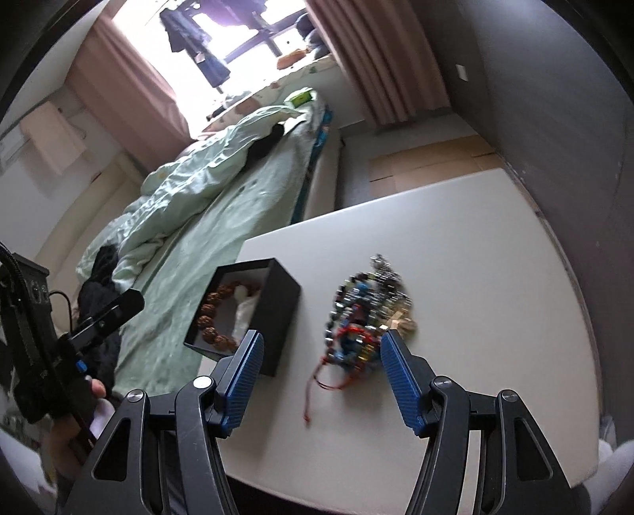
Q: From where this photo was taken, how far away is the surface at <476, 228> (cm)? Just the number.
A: 21.6
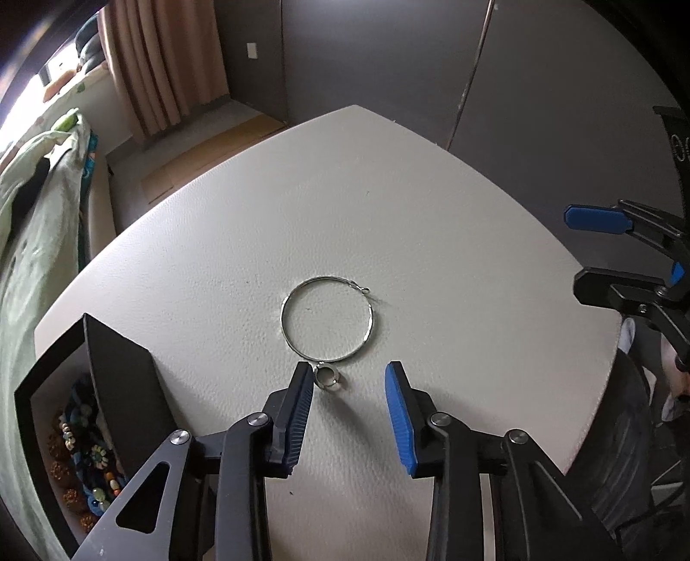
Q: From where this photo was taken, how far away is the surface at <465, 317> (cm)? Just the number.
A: 14.4
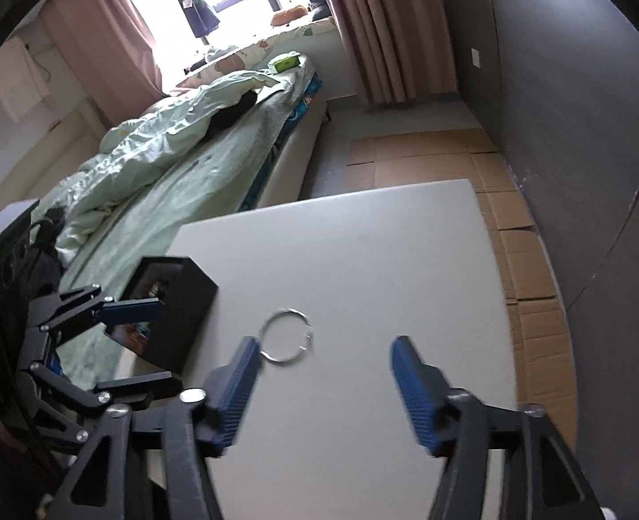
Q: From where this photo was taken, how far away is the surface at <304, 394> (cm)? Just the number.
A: 19.2
